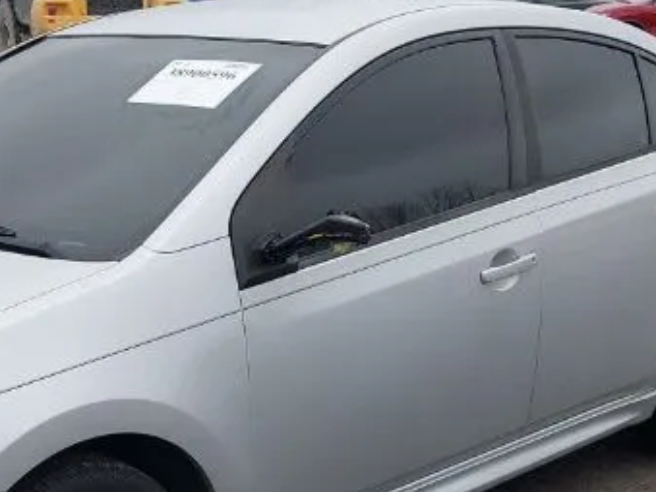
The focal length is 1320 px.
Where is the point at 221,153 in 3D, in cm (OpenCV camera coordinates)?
(-27, -23, 335)

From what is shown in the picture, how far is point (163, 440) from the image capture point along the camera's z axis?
2975 millimetres

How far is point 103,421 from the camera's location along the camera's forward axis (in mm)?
2814

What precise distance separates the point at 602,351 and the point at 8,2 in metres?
17.6

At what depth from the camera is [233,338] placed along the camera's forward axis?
123 inches

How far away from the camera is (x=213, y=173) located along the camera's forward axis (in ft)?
10.8

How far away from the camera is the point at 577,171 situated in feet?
14.0

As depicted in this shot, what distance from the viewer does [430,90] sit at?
3886mm

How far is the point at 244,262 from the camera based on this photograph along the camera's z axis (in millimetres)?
3223

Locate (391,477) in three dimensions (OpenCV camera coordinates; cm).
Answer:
(17, 63, 362)

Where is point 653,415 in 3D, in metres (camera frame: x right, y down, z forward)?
(1.13, 0.60, 4.78)

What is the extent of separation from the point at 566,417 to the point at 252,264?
1467 millimetres

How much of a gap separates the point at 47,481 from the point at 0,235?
2.55ft

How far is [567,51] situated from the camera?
4.44 metres

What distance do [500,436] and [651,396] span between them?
0.91 metres

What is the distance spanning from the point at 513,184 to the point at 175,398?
1.46 m

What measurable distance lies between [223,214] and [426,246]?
0.68m

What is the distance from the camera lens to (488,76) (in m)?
4.10
